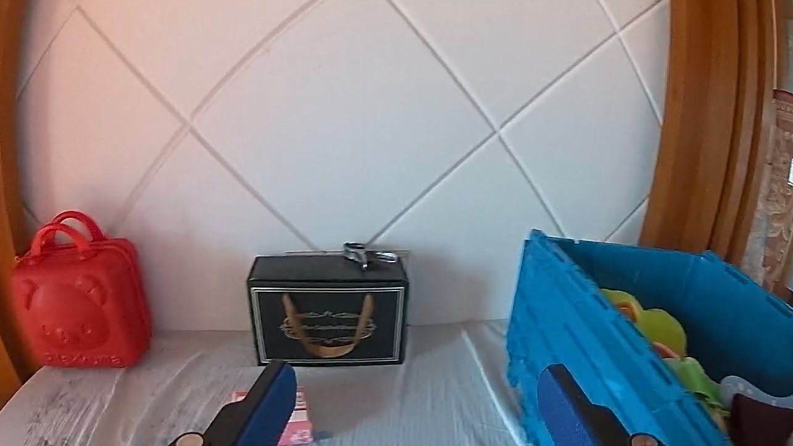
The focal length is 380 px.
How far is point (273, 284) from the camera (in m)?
0.63
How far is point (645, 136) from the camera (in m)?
0.85
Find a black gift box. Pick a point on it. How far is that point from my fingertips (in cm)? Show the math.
Where the fingertips would meet: pixel (412, 363), depth ~ 13.1 cm
Black gift box: pixel (316, 309), depth ~ 65.6 cm
Forward = object depth - fingertip depth = 65.6 - 13.1 = 52.5 cm
Right of the fingertips ~ -17.1 cm
Down from the fingertips ~ 4.5 cm
Straight-line distance = sqrt(forward**2 + right**2 + down**2) = sqrt(52.5**2 + (-17.1)**2 + 4.5**2) = 55.4 cm
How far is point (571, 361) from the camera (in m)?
0.43
